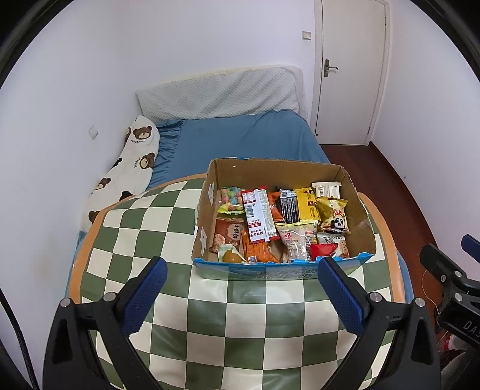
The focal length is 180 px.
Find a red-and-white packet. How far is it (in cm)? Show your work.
Pixel: (259, 216)
Endpoints: (246, 218), (271, 212)
Apparent span = sqrt((271 - 246)^2 + (218 - 212)^2) = 26 px
True span ≈ 5.4 cm
Depth = focal length * true span / apparent span = 180 * 5.4 / 26 = 37.4 cm
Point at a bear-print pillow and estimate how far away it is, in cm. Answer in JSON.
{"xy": [126, 171], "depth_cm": 105.1}
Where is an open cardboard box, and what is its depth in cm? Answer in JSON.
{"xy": [357, 207], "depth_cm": 34.5}
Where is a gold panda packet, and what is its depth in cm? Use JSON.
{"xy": [334, 216], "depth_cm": 35.4}
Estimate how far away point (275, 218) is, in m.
0.41
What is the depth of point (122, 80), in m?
1.05
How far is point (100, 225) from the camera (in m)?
0.43
